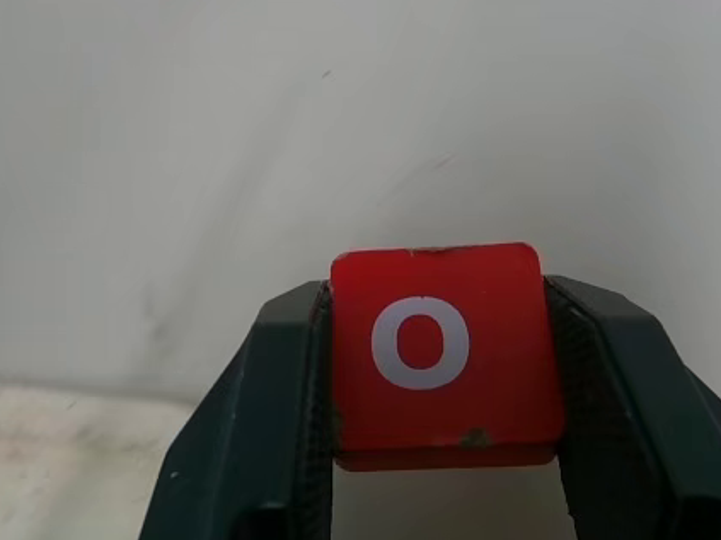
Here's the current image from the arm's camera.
1. The spot at (213, 287) — depth?
[A] 135 millimeters
[B] 64 millimeters
[A]
2. What's the camera depth reading for the spot at (323, 341)?
[A] 587 millimeters
[B] 82 millimeters
[C] 157 millimeters
[D] 304 millimeters
[B]
3. is the spot at (125, 423) closer than 100 millimeters to the camera
[A] Yes
[B] No
[B]
4. Which one is more distant from the lens: the spot at (319, 111) or the spot at (459, 355)?
[A] the spot at (459, 355)
[B] the spot at (319, 111)
[B]
5. Need depth of the spot at (691, 309) from the camera.
[A] 114 millimeters
[B] 57 millimeters
[A]
